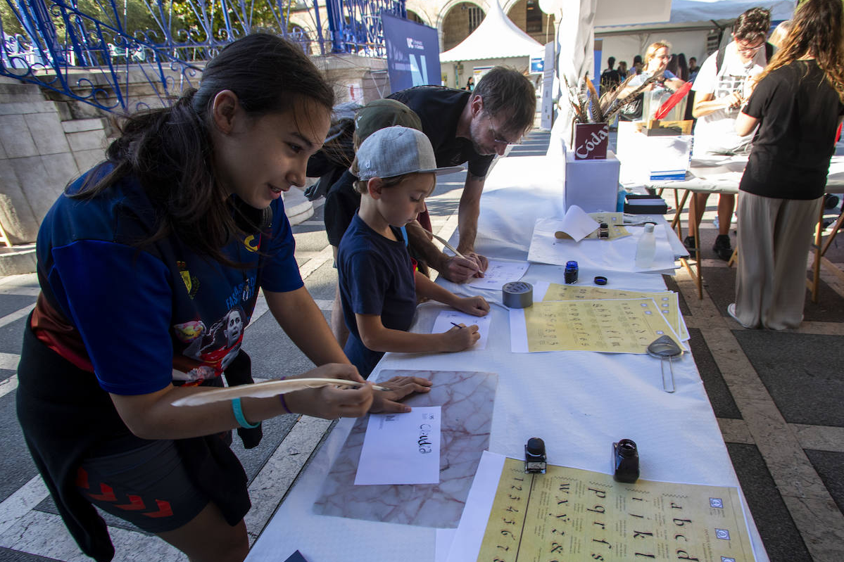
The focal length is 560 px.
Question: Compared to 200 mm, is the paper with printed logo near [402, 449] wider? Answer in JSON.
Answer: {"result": false}

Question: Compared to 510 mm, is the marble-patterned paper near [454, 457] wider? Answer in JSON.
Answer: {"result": false}

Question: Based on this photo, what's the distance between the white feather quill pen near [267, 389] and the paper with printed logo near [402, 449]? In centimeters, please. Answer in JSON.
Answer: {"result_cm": 25.9}

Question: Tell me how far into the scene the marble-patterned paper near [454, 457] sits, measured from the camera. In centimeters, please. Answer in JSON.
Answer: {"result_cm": 93.1}

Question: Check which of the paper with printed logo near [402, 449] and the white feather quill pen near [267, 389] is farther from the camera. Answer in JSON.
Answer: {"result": "paper with printed logo"}

